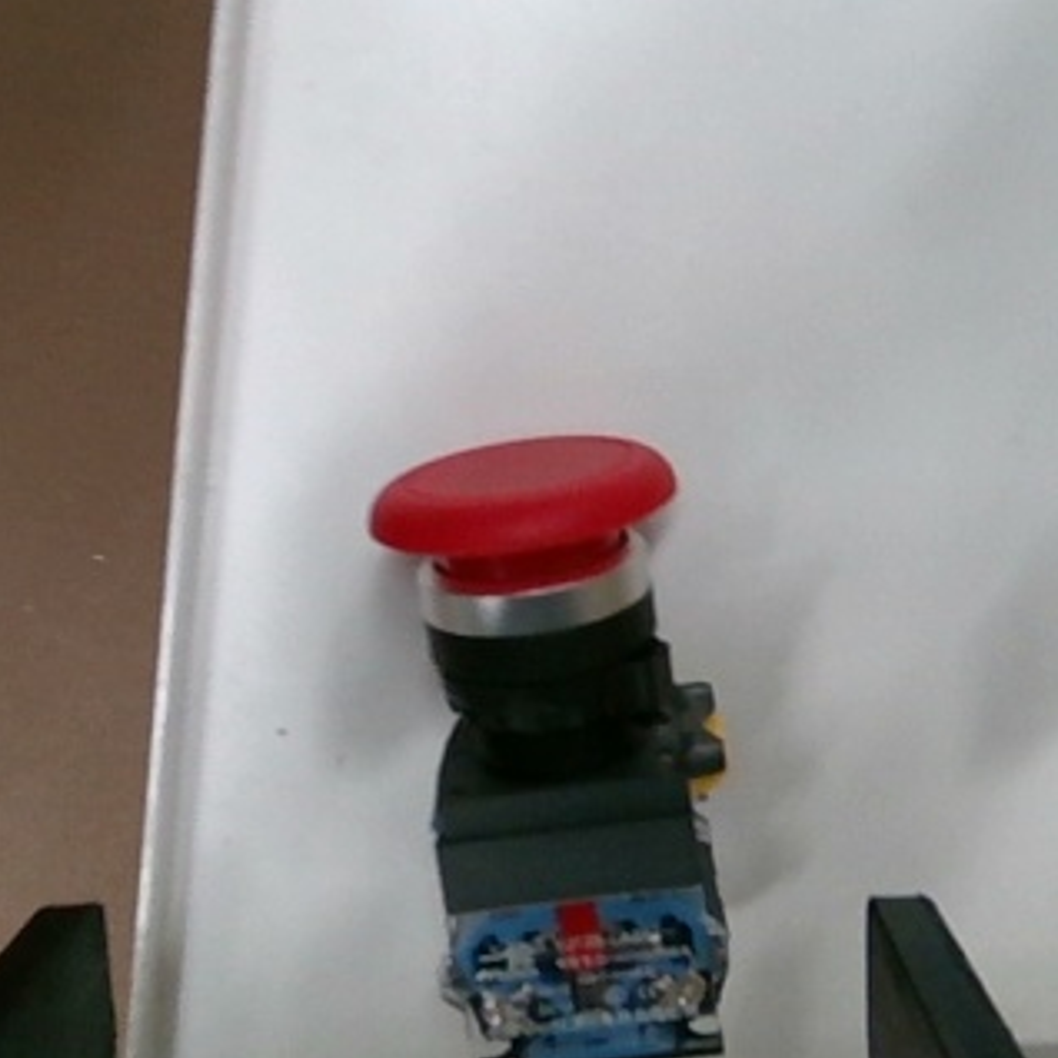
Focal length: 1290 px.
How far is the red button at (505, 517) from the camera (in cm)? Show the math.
True span: about 3.9 cm
Edges: (379, 539), (674, 490)
Span in the image = sqrt((674 - 379)^2 + (539 - 490)^2) = 299 px
Depth = focal length * true span / span in the image = 1290 * 3.9 / 299 = 16.8 cm
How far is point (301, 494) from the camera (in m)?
0.190
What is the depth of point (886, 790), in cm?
20.3
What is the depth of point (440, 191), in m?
0.183
